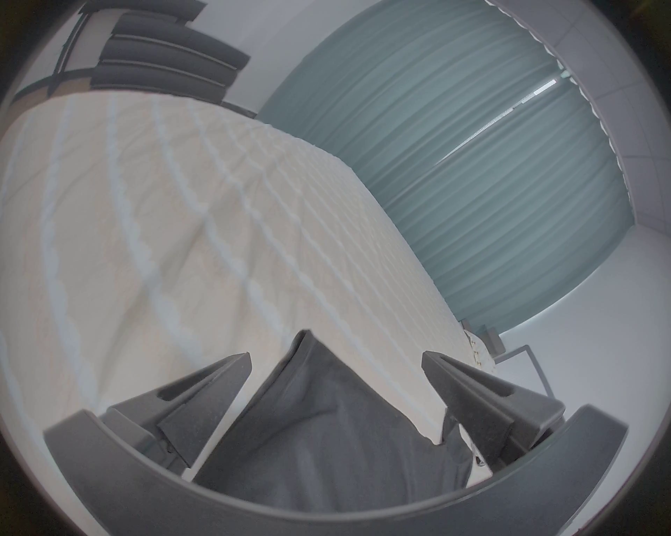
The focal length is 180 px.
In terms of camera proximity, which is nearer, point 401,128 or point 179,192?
point 179,192

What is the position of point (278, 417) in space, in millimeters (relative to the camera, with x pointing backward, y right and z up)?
(-115, -43, -117)

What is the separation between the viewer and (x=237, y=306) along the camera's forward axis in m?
0.149

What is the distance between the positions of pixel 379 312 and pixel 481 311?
65.82 inches

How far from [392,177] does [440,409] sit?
4.718 ft

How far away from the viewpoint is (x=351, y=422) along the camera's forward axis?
0.156 m

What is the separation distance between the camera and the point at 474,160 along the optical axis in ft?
3.305

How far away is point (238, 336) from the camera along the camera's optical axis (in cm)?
13.6

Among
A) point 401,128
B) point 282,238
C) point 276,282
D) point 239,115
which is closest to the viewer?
point 276,282

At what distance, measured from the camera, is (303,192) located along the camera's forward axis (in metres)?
0.367

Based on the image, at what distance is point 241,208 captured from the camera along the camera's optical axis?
0.697ft

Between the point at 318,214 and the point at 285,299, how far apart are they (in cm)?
22.6

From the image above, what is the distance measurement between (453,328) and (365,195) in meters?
0.913

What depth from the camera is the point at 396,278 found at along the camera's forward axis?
531mm

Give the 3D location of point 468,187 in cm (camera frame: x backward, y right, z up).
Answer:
(-110.0, 100.6, 61.4)

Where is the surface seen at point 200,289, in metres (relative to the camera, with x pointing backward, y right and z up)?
(-0.131, -0.112, -0.017)

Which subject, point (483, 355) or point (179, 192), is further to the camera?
point (483, 355)

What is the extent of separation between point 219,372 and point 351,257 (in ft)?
1.077

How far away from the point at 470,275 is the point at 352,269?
1.473m

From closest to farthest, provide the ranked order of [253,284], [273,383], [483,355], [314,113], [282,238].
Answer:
[273,383], [253,284], [282,238], [483,355], [314,113]

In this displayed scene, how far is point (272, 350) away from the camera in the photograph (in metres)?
0.152

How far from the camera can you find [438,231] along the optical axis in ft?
4.266

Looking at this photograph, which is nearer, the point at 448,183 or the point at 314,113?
the point at 448,183
